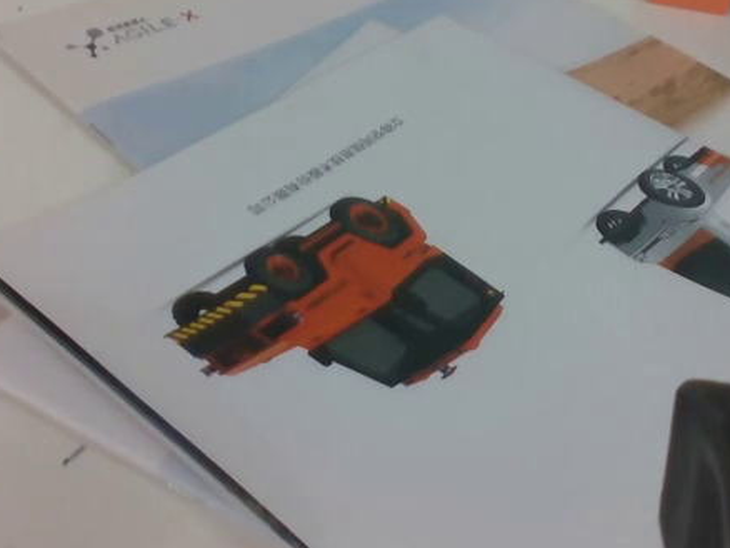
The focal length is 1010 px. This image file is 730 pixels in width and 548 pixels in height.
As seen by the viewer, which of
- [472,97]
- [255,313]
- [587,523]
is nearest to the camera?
[587,523]

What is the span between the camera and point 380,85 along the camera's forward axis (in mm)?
379

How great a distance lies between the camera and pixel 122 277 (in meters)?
0.293

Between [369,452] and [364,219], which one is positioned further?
[364,219]

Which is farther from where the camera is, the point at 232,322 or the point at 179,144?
the point at 179,144

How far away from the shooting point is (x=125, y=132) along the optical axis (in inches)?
13.68

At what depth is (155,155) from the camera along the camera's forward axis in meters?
0.340

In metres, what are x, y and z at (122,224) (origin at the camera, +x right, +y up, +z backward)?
(-0.074, 0.015, -0.310)

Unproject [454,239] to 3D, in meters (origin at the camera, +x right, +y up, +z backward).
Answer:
(0.028, 0.011, -0.317)

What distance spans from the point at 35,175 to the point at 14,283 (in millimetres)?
56

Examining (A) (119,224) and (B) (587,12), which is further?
(B) (587,12)

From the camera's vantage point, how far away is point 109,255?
29.9cm

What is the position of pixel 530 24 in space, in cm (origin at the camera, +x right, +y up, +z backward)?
(6.9, 10.4, -41.8)

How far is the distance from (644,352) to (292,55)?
7.35 inches

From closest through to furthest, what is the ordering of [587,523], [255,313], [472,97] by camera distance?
1. [587,523]
2. [255,313]
3. [472,97]

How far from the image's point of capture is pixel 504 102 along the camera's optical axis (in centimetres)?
37.2

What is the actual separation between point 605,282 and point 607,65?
0.127m

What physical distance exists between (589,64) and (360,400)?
0.638 ft

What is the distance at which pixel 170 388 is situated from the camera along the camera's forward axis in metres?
0.267

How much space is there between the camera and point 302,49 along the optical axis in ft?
1.304

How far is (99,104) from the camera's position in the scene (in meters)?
0.359

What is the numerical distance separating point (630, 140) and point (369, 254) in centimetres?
11.4

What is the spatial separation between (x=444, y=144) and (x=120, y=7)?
0.151 meters
